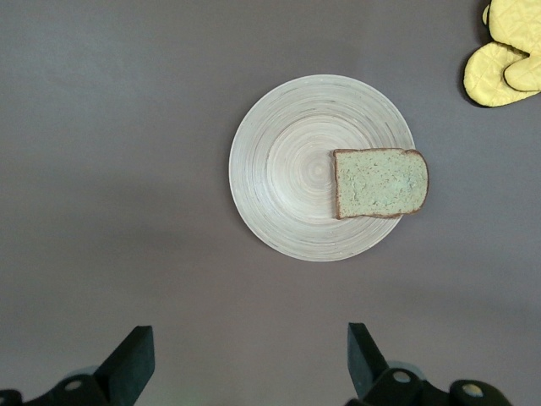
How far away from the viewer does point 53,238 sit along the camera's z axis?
59.1 cm

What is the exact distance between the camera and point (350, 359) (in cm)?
14.3

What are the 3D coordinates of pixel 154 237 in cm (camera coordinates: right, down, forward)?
(-21.5, 5.5, 59.0)

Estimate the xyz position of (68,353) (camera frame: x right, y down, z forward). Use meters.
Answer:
(-0.399, 0.286, 0.630)

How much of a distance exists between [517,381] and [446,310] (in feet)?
0.686

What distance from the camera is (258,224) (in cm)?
54.9

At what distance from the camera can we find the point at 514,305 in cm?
60.5

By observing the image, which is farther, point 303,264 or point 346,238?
point 303,264

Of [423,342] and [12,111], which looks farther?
[423,342]

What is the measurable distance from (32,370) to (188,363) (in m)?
0.308

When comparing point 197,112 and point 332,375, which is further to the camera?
point 332,375

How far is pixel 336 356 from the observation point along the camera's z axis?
62.7 cm

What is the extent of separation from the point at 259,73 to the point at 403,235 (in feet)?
1.244

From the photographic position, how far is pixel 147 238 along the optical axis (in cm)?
59.1

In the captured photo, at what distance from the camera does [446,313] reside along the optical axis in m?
0.610

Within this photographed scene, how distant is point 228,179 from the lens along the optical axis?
57.5cm

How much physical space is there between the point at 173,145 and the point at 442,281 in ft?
1.777

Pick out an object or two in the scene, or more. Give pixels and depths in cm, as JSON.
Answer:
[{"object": "plate", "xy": [282, 169], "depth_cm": 55.7}]
